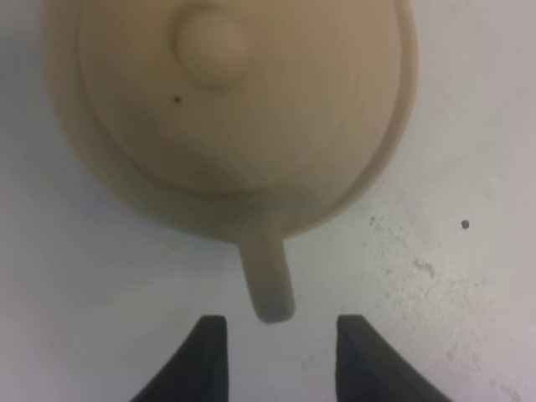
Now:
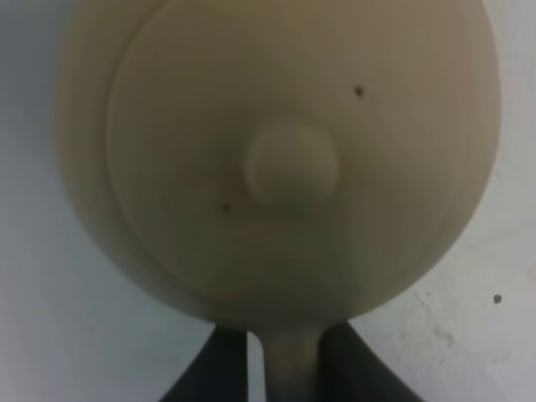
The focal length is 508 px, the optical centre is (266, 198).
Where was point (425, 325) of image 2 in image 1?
[405, 258]
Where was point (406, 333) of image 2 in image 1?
[389, 269]
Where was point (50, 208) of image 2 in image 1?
[57, 196]
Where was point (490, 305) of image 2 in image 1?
[459, 230]
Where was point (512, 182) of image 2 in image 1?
[454, 112]
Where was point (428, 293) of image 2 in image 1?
[401, 227]
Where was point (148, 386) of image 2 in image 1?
[162, 356]
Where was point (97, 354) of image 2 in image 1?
[112, 330]
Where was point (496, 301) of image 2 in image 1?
[464, 227]
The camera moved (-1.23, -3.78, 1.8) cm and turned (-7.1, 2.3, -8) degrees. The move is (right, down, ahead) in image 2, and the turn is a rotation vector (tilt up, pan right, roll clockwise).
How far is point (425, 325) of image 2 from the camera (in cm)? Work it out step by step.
Match in image 1: (405, 258)
Lens distortion: small
Corrected for the turn = (405, 258) rotated by (7.1, -2.3, 8) degrees = (377, 212)
Disparity in y = 212 - 325 = -113 px
Pixels from centre = 212 - 198 = 14 px
Depth = (focal length * move down - pixels from centre * move ahead) / disparity = (508 * (-3.78) - 14 * 1.8) / (-113) = (-1920.24 - 25.2) / (-113) = -1945.44 / (-113) = 17.2 cm
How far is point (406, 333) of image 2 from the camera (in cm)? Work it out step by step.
Match in image 1: (389, 269)
Lens distortion: small
Corrected for the turn = (389, 269) rotated by (7.1, -2.3, 8) degrees = (360, 220)
Disparity in y = 220 - 333 = -113 px
Pixels from centre = 220 - 198 = 22 px
Depth = (focal length * move down - pixels from centre * move ahead) / disparity = (508 * (-3.78) - 22 * 1.8) / (-113) = (-1920.24 - 39.6) / (-113) = -1959.84 / (-113) = 17.3 cm
